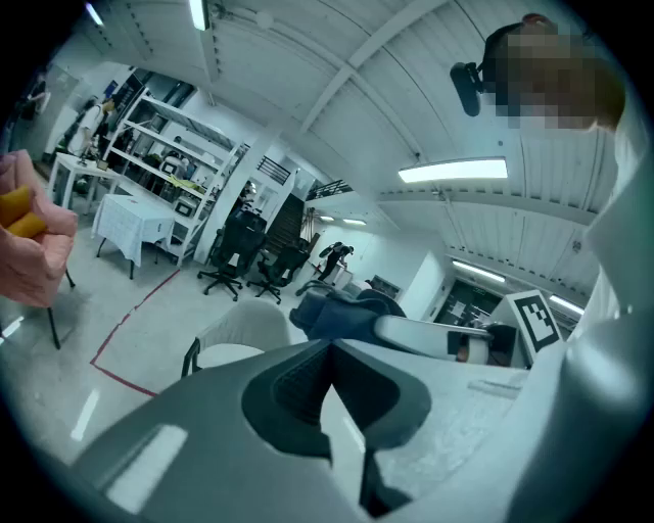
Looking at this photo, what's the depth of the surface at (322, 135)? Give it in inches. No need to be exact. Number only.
87
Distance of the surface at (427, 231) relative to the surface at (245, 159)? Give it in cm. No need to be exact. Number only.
393
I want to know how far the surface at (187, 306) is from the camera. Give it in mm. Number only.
1201
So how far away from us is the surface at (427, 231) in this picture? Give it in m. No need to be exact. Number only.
3.24
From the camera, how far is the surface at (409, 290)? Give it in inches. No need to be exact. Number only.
122
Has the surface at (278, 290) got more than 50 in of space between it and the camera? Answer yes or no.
yes
